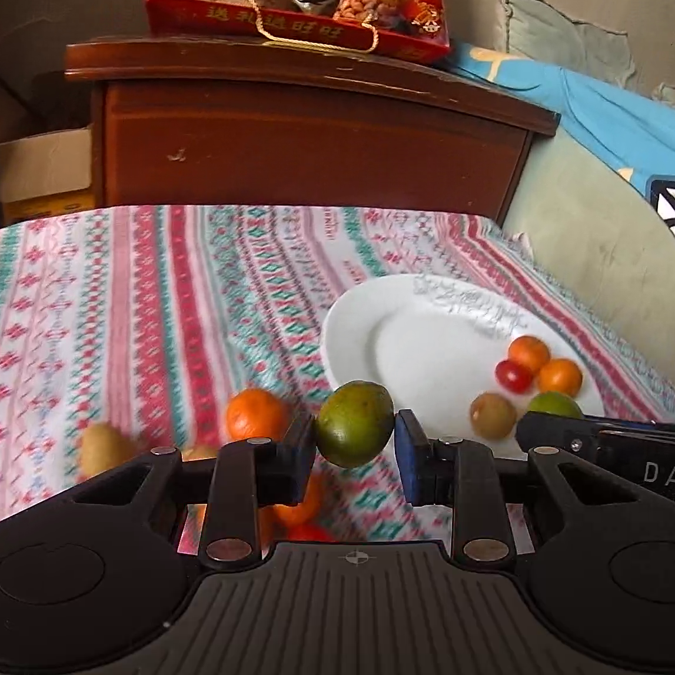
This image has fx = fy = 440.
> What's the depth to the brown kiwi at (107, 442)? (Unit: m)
around 0.170 m
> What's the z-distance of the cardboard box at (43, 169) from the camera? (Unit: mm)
around 369 mm
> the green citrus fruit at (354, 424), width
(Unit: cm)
around 2.6 cm
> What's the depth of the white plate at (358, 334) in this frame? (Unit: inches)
around 11.3 in
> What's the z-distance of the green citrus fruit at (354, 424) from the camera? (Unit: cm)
around 14.4 cm
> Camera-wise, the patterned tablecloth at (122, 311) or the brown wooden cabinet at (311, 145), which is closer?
the patterned tablecloth
